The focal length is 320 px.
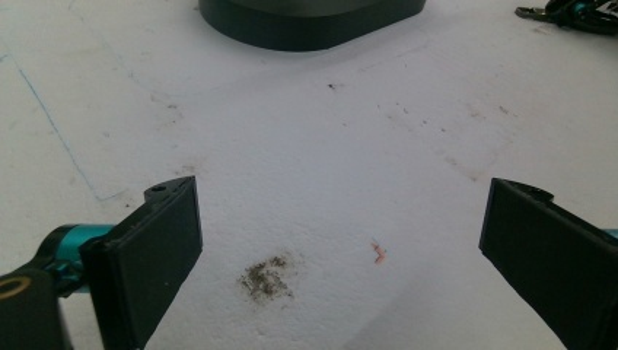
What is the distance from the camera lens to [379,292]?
14.5 cm

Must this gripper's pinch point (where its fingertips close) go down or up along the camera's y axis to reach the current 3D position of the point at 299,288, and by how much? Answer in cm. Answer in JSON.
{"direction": "down", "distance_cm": 4.3}

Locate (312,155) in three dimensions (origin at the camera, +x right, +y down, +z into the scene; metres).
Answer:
(0.002, -0.012, 0.195)

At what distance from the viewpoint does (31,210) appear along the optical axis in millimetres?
142

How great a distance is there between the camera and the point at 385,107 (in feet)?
0.791

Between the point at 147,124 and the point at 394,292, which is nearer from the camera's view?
the point at 394,292

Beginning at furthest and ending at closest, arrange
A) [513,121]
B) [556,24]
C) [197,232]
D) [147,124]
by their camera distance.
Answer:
[556,24] → [513,121] → [147,124] → [197,232]

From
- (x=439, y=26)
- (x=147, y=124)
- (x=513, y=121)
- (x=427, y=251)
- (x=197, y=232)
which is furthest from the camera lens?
(x=439, y=26)

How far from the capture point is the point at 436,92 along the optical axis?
0.268 meters

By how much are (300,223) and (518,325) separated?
0.368 ft

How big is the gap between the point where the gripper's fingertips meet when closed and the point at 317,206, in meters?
0.058

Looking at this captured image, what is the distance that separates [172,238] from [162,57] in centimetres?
20.2

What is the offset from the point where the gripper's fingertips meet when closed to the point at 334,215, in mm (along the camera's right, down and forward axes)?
(4, 14, 55)

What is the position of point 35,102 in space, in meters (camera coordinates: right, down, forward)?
(-0.161, -0.043, 0.185)

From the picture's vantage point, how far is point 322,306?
137 millimetres

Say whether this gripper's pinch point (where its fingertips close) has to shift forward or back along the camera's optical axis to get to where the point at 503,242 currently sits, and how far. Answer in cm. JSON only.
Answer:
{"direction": "back", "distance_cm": 2.4}

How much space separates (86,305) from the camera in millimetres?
103

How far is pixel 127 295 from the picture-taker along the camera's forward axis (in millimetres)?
60

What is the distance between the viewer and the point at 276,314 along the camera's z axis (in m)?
0.132

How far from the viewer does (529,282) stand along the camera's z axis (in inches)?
3.16

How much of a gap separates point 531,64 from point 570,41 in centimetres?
13.5

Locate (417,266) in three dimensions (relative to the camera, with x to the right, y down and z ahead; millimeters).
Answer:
(54, 45, 157)

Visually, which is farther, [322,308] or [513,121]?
[513,121]

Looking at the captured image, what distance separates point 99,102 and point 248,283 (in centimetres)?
14.9

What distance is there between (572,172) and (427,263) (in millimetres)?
154

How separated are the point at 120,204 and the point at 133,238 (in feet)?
0.343

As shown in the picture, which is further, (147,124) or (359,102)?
(359,102)
